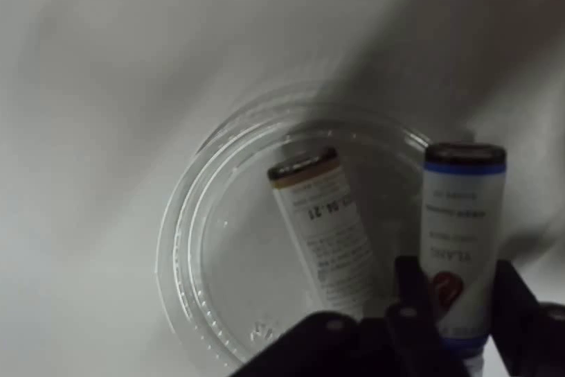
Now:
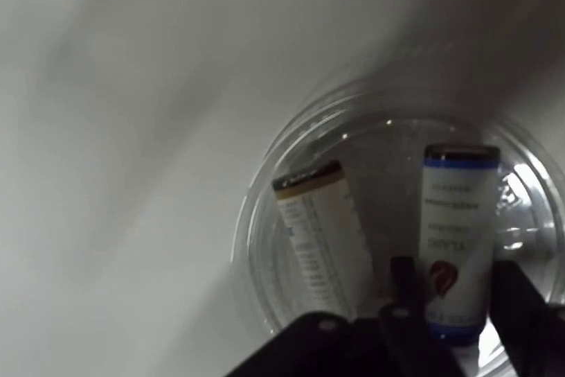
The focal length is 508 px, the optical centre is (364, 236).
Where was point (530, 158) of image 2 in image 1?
hidden
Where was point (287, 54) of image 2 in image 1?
[213, 65]
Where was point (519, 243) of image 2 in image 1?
hidden
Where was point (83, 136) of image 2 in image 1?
[13, 140]
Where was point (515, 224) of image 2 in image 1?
hidden
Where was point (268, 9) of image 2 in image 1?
[193, 20]
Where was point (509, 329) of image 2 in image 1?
on the gripper
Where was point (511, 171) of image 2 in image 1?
hidden
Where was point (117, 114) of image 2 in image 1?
[46, 118]
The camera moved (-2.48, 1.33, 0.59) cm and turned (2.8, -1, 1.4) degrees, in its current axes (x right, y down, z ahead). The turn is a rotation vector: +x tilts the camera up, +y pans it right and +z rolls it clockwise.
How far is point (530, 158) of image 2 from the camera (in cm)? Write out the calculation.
Same point in image 1: hidden, so can't triangulate
Estimated depth ≈ 18.0 cm
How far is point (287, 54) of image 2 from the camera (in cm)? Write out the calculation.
Same point in image 1: (213, 65)
Lens distortion: small
With the camera's turn undone = (213, 65) rotated by (-2.8, 1, -1.4) degrees = (221, 97)
Parallax in x = 221 - 287 = -66 px
Pixels from centre = 221 - 364 = -143 px
Depth = (focal length · move right - pixels from centre · move ahead) / parallax = (508 · (-2.48) - (-143) · 0.59) / (-66) = (-1259.84 - (-84.37)) / (-66) = -1175.47 / (-66) = 17.8 cm
